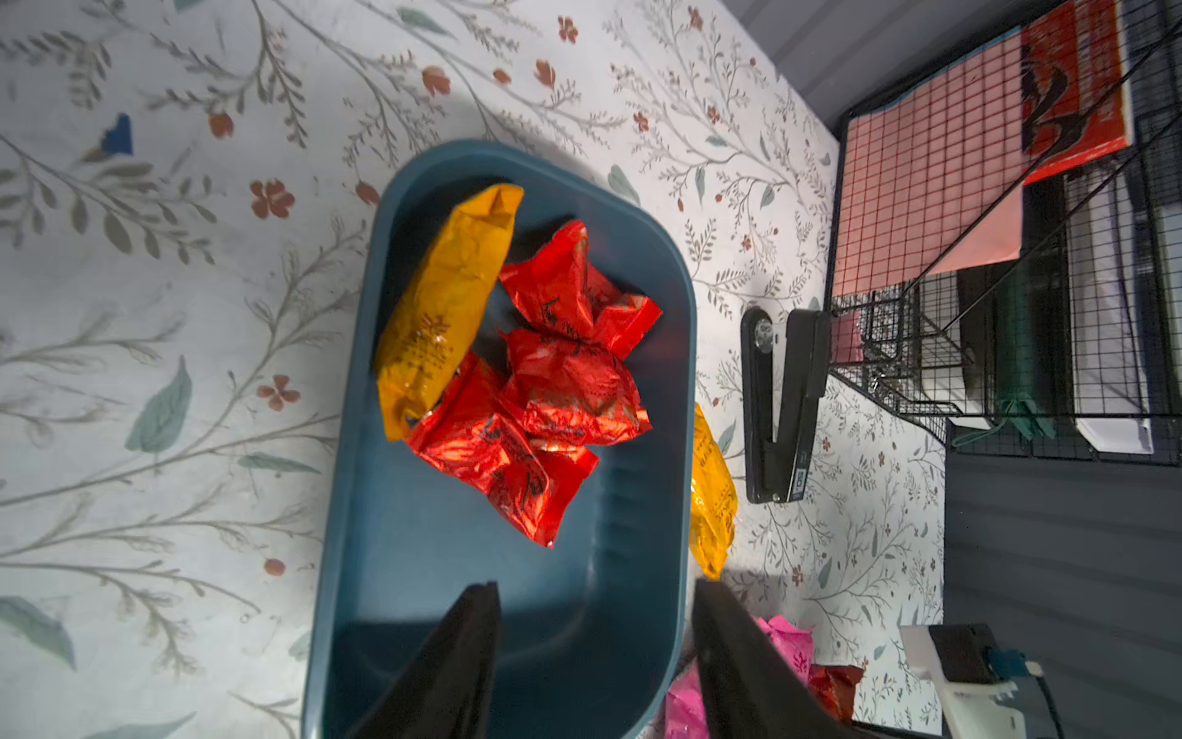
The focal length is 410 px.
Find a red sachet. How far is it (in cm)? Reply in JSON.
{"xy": [572, 396], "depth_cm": 20.5}
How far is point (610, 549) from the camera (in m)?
0.25
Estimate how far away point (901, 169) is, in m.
0.42
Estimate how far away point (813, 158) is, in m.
0.46
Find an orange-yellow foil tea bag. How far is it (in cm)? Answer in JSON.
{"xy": [428, 334], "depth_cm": 15.6}
